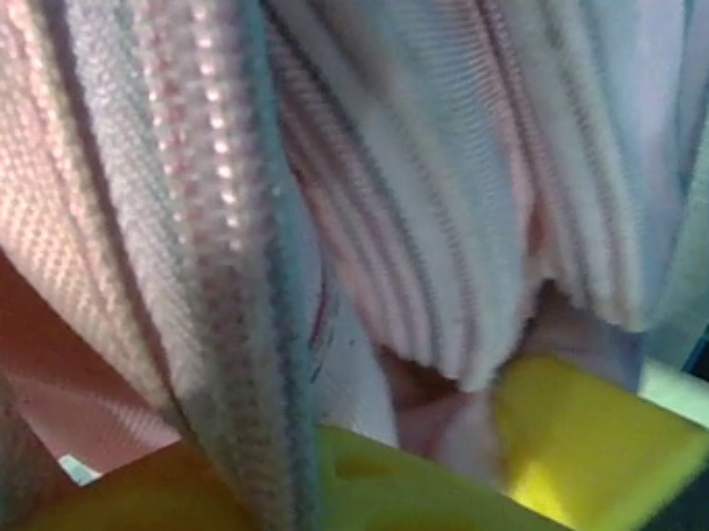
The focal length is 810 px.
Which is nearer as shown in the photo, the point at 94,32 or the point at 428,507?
the point at 94,32

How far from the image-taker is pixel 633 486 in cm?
15.3

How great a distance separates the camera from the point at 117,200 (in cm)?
5.9

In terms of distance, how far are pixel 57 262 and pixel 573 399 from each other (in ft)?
0.41

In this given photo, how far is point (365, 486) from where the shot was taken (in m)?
0.08

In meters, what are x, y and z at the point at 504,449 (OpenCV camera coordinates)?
(0.028, 0.034, 0.160)

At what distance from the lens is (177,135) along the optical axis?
5.4cm

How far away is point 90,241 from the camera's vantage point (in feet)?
0.20

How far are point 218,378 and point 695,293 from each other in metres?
0.76

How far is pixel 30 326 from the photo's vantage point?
70 mm

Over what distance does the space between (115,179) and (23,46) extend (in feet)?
0.04

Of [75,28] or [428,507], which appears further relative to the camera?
[428,507]

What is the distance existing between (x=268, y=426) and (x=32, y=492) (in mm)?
22

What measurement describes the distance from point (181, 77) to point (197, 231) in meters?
0.01

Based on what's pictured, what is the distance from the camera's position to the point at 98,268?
0.200 ft

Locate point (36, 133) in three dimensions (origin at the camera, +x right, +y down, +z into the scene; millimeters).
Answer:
(-23, -9, 56)

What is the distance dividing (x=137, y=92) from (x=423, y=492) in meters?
0.04

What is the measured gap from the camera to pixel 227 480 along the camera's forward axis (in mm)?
69

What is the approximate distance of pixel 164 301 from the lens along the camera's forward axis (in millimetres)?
61

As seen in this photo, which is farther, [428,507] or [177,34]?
[428,507]

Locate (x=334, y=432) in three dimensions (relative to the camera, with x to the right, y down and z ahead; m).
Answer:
(-0.002, 0.018, 0.089)
